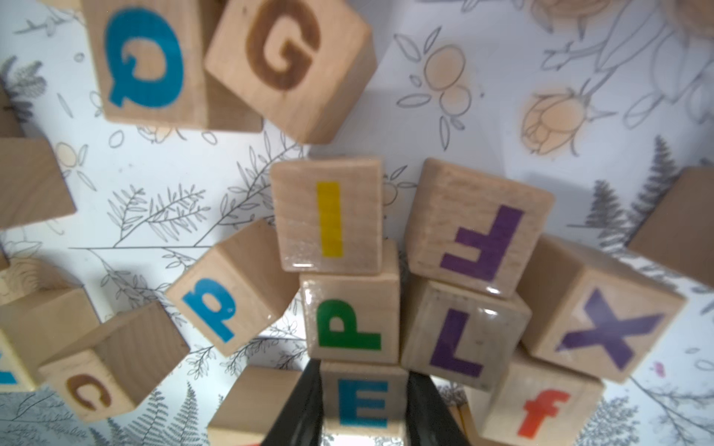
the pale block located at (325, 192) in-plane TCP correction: 0.4 in to the left, 2.6 in up
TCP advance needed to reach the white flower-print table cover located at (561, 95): 1.0 in
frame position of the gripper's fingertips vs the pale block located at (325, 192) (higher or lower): lower
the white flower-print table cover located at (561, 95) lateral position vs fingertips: 2.5 in to the right
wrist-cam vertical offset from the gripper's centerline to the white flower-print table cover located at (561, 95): 3.4 in up
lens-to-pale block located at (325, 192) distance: 2.5 in
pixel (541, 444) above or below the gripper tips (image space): below
